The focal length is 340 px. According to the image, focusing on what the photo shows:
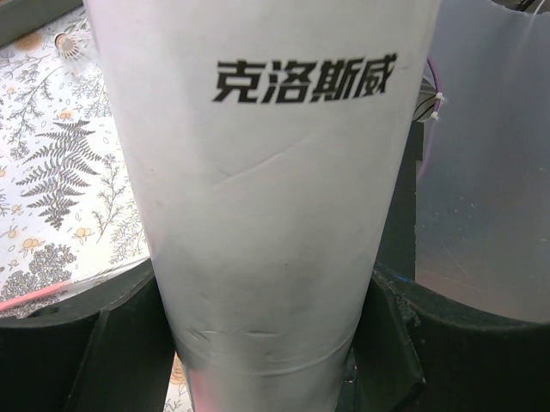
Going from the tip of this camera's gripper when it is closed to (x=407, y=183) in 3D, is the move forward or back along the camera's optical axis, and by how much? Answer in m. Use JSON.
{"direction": "forward", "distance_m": 0.284}

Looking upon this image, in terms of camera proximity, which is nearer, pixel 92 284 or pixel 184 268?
pixel 184 268

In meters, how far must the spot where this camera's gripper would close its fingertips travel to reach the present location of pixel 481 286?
0.351

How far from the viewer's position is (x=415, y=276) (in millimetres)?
388

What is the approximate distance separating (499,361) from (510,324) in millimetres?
20

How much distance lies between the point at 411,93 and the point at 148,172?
53 mm

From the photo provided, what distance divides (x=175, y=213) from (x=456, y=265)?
412mm

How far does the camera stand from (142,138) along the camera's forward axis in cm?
6.2

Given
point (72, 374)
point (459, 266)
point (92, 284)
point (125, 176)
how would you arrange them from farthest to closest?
1. point (125, 176)
2. point (459, 266)
3. point (92, 284)
4. point (72, 374)

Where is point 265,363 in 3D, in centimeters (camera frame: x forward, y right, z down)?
(8.9, -0.1, 4.1)

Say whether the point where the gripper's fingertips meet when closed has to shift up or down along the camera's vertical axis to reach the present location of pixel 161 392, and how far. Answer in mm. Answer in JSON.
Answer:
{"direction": "down", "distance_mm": 44}

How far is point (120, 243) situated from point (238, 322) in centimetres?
35.2

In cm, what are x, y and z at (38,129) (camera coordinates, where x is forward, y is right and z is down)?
(44.7, -30.9, -10.8)

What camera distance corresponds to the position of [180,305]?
0.287 ft

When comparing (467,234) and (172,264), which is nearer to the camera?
(172,264)

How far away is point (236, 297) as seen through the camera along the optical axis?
0.075 meters

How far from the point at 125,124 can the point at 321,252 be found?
0.047 metres

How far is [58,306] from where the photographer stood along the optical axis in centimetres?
7.9

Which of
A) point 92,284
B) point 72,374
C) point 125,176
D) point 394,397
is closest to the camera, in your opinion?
point 72,374

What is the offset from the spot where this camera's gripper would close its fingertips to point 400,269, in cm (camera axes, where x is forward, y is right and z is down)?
(23.9, 15.4, 5.1)

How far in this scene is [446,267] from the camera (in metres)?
0.394

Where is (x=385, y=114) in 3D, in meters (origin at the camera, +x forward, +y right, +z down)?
(0.061, 0.021, -0.017)

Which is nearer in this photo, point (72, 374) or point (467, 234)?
point (72, 374)

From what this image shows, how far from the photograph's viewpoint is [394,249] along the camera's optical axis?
0.398 metres

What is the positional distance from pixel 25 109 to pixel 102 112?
0.107 meters

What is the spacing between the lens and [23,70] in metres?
0.486

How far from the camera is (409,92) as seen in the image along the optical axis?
0.204 ft
